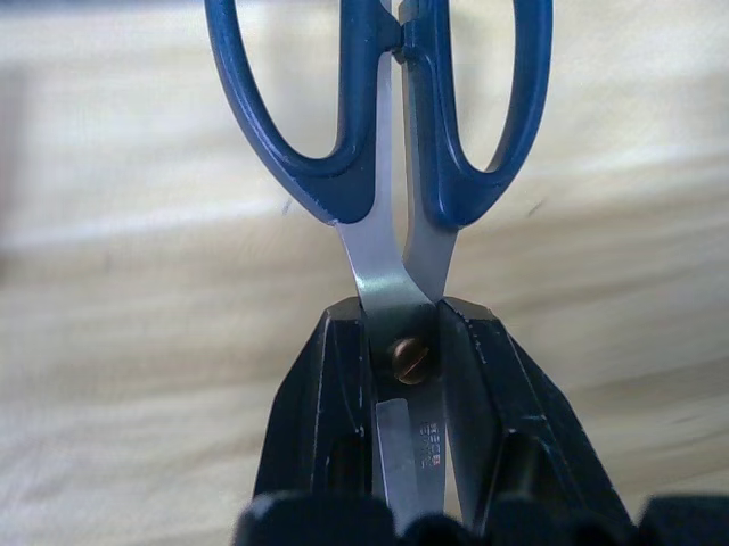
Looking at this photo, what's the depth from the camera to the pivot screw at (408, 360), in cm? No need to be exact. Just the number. 9
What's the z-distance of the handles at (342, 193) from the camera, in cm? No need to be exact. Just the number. 8
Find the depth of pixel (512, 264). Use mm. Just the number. 152
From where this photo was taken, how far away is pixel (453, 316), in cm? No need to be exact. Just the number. 9
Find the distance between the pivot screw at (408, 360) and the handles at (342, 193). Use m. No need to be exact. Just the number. 0.04
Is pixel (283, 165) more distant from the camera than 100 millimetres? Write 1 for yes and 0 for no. 0
